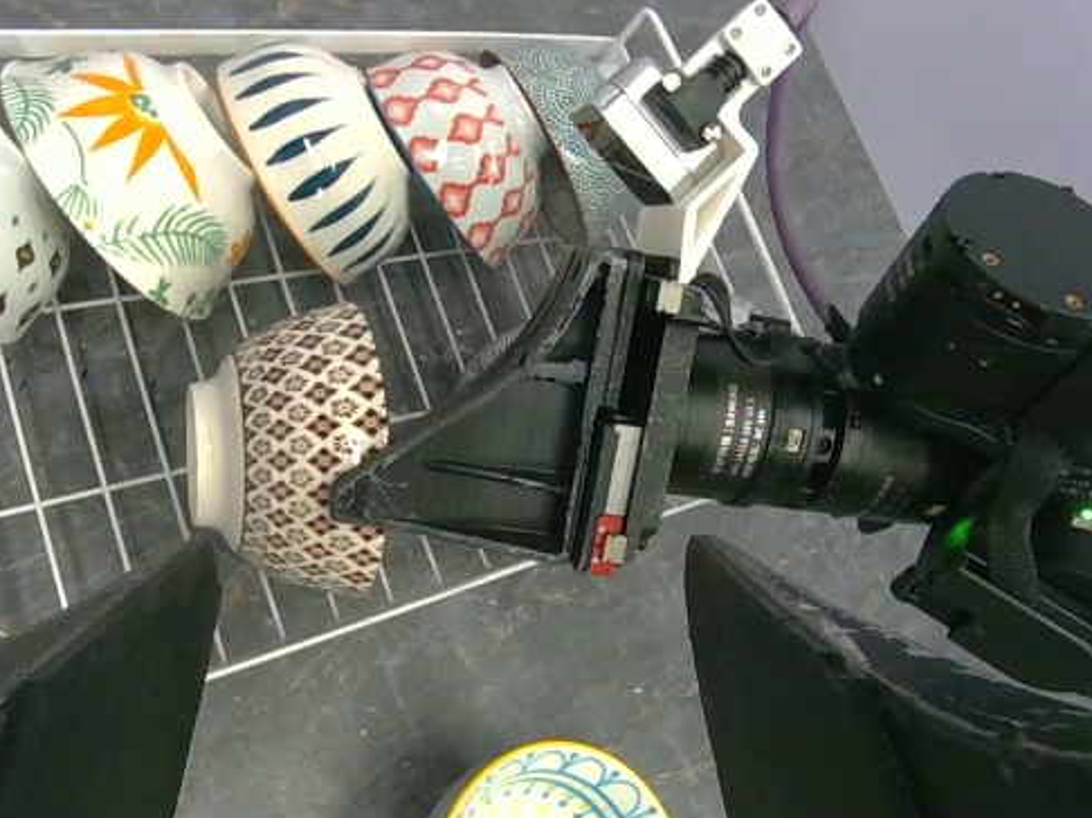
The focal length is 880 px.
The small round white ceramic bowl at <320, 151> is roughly 6 cm across.
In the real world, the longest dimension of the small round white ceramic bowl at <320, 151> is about 10 cm.
